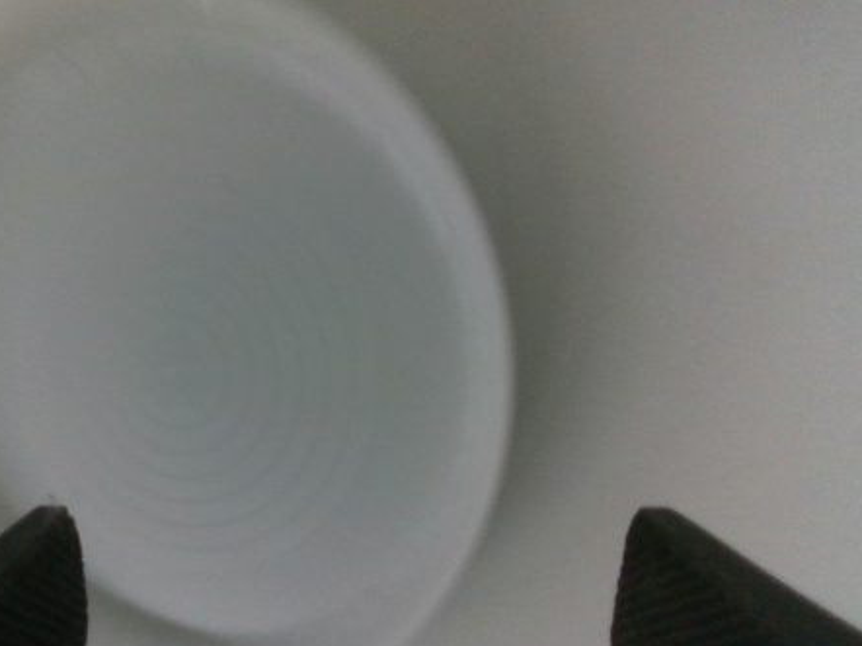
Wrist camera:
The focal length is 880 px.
Need to know: does aligning with the white shallow bowl located at 194,319 require a leftward move of the jaws? Format: JSON
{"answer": true}
how far in front of the tool tip is the white shallow bowl located at 194,319, along the approach
(Unit: m) Format: JSON
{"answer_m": 0.14}
